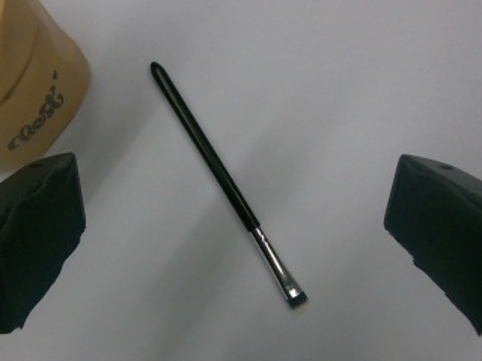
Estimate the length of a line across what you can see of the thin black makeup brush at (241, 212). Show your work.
True size ~ 14.9 cm
Edge pixels: (150, 65), (299, 304)
Size in pixels = sqrt((299 - 150)**2 + (304 - 65)**2) = 282 px
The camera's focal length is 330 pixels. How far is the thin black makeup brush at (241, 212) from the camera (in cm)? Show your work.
Depth = focal length * true size / size in pixels = 330 * 14.9 / 282 = 17.4 cm
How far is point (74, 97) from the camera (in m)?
0.16
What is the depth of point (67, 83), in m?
0.15
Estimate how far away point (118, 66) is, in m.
0.18
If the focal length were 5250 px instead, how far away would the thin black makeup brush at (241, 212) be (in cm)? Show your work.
Depth = focal length * true size / size in pixels = 5250 * 14.9 / 282 = 277.4 cm
